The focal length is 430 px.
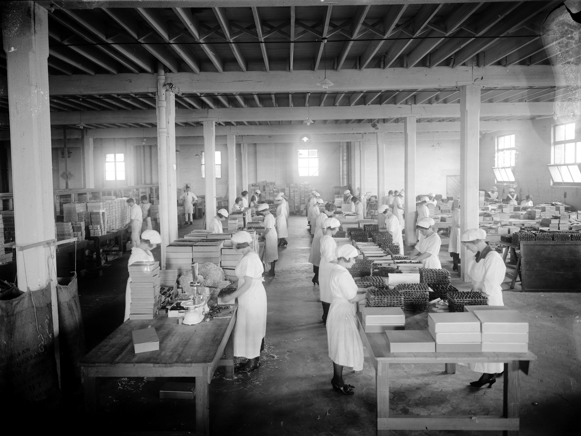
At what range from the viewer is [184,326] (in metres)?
4.38

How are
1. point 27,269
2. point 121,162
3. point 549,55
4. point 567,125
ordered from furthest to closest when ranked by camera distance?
1. point 121,162
2. point 567,125
3. point 549,55
4. point 27,269

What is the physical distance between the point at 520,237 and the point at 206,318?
7.44 metres

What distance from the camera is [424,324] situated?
4.25 meters

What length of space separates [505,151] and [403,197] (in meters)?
7.05

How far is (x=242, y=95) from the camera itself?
1282 centimetres

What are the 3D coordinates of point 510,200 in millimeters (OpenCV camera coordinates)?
(9840, -783, 19375)

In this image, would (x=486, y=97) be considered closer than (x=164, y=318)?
No

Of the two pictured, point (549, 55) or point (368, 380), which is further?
point (549, 55)

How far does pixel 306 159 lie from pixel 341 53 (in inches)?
749

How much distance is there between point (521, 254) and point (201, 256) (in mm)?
6385

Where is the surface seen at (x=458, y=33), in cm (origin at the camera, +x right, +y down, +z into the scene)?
(308, -338, 793)

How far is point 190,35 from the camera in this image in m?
7.78

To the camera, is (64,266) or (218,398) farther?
(64,266)

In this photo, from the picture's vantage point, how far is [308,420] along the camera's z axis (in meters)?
4.25

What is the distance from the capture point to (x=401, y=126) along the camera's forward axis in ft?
61.0

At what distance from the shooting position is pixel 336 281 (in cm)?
452

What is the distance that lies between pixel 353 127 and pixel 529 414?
16.1 meters

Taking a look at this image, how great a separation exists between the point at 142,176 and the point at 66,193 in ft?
50.9

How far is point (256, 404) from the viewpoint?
457 cm

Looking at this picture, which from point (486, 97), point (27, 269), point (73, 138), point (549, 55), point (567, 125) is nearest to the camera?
point (27, 269)

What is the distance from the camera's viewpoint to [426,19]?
6.96 m

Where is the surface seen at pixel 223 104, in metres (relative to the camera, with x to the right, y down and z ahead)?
(-2.21, -3.77, 14.36)
